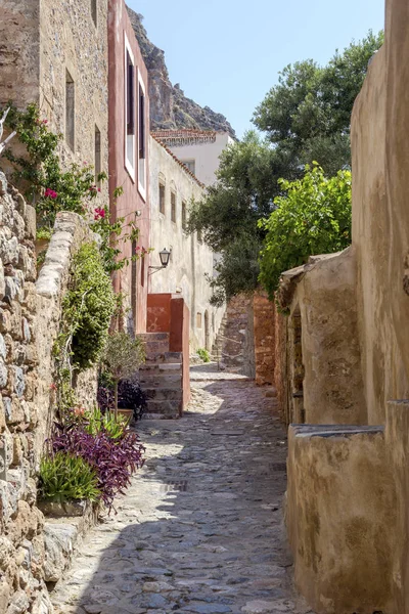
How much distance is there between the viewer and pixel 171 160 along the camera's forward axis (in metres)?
25.7

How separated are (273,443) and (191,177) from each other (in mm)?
18662

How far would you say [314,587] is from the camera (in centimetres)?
490

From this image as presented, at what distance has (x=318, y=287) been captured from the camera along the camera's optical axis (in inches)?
286

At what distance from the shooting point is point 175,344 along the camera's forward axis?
1605cm

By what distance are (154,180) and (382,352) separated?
18.4 metres

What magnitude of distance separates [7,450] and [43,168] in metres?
6.63

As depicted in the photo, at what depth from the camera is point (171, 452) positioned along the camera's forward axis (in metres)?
10.8

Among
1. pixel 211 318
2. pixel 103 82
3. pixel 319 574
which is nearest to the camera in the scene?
pixel 319 574

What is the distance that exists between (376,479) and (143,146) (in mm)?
15197

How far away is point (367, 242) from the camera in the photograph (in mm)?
6535

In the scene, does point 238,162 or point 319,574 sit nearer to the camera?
point 319,574

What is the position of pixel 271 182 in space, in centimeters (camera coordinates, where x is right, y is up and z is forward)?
(156, 290, 1891)

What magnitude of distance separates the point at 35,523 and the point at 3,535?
3.13 ft

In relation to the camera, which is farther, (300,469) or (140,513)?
(140,513)

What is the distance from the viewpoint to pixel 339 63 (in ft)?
63.1

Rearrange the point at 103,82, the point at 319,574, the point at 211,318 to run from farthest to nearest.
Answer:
the point at 211,318 > the point at 103,82 > the point at 319,574

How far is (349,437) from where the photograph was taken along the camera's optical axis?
485cm

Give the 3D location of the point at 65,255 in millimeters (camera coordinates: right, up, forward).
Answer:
(-1404, 523, 8219)

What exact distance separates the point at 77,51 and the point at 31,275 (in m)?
8.27

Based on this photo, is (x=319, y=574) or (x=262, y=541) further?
(x=262, y=541)

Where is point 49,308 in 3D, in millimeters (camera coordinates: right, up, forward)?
(-1409, -14, 7379)

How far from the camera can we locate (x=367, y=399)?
267 inches
